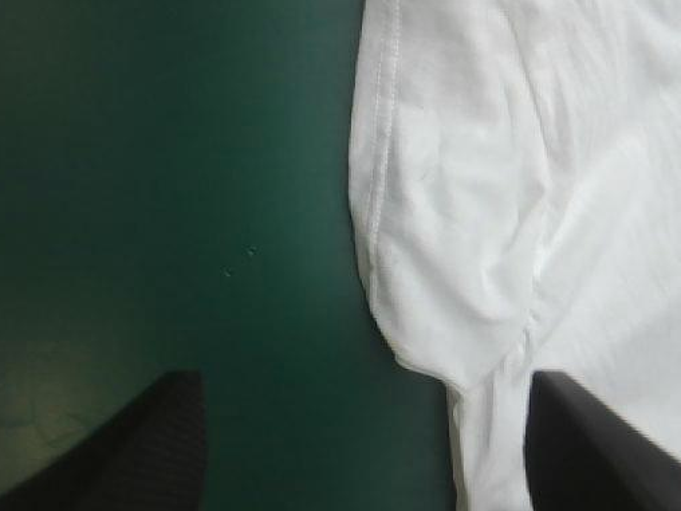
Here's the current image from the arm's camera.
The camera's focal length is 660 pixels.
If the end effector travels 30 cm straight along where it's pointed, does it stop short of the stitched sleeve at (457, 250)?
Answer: No.
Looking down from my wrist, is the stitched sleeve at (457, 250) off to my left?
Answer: No.
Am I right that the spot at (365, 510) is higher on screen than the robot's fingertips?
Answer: No.
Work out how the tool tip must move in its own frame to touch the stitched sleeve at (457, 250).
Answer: Right by 3.7 cm; down by 2.5 cm; forward by 14.8 cm.
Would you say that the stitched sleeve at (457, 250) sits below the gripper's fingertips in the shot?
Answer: No.
